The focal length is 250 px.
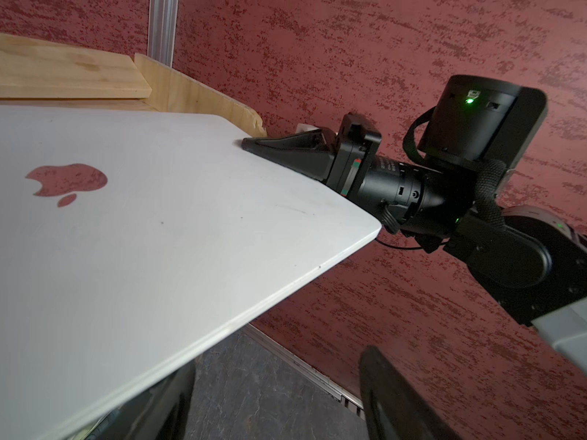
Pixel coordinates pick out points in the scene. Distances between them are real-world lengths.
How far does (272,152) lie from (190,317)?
141 millimetres

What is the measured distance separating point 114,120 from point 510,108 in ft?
0.95

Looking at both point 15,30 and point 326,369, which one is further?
point 326,369

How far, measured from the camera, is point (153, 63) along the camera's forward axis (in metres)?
0.29

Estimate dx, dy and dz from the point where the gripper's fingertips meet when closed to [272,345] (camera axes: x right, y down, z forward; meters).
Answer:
(-0.050, 0.255, 0.546)

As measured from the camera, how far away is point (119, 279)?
93 millimetres

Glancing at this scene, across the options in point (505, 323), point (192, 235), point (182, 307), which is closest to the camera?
point (182, 307)

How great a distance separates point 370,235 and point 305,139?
10.8cm

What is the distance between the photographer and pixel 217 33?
0.44m

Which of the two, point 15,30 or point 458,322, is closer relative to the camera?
point 15,30

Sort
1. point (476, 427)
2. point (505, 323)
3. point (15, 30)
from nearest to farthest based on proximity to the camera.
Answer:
point (15, 30)
point (505, 323)
point (476, 427)

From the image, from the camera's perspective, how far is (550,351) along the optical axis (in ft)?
1.47

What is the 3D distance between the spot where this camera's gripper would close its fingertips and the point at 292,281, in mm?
29

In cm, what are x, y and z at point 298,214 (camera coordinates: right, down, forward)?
(0.3, -0.3, 15.5)

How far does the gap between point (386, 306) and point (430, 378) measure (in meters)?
0.18

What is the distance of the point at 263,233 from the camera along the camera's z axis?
0.429 feet

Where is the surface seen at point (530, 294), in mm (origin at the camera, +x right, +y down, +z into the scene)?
(153, 45, 172)

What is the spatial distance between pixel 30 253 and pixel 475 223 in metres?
0.25

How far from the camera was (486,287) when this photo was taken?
0.20m

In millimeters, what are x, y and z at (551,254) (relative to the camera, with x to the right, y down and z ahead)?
(153, 19, 159)

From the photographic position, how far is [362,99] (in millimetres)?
402

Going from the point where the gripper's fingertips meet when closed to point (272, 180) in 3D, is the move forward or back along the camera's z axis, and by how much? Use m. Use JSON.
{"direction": "forward", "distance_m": 0.084}

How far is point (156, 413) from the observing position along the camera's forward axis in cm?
6.5

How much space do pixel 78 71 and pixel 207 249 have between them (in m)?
0.27

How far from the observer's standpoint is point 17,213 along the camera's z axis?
9.9cm

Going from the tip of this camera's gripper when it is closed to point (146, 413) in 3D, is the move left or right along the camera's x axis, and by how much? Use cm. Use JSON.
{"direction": "left", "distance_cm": 3.2}
